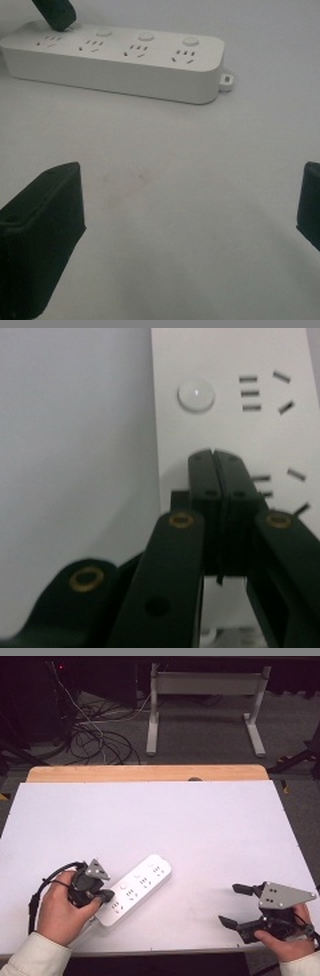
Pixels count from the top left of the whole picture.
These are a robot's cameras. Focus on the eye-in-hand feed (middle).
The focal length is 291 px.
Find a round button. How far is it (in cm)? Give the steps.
Pixel: (196, 395)
Edge pixels: (178, 396), (214, 396)
Apparent size = 214 − 178 = 36 px
Physical size ≈ 1.4 cm
Depth = focal length × physical size ÷ apparent size = 291 × 1.4 ÷ 36 = 11.3 cm
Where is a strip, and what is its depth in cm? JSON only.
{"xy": [243, 428], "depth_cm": 11.5}
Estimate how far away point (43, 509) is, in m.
0.14
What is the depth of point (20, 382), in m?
0.15
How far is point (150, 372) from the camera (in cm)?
15.2
